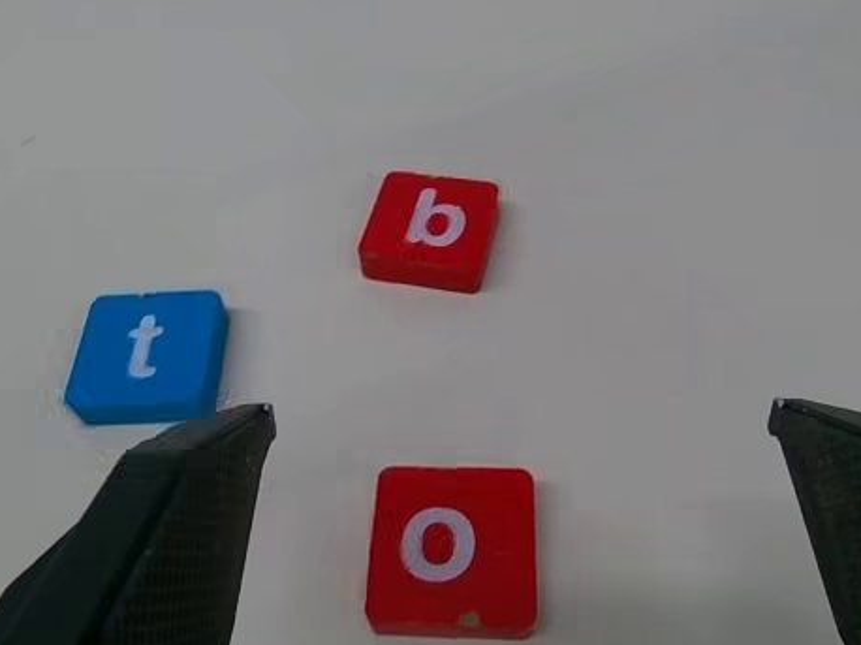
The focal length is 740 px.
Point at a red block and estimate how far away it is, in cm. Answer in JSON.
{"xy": [453, 529], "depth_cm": 15.4}
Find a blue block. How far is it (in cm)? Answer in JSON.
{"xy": [149, 354], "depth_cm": 18.0}
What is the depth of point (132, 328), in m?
0.183
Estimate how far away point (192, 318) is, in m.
0.185
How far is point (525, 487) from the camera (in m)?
0.159
